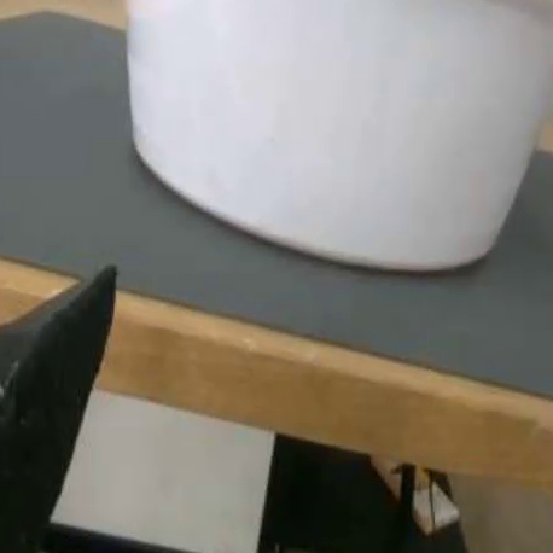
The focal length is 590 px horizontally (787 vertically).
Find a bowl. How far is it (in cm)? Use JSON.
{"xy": [343, 85], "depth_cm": 20.9}
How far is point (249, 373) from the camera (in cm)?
18.8
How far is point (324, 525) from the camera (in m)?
1.24
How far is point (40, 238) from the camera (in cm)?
20.9
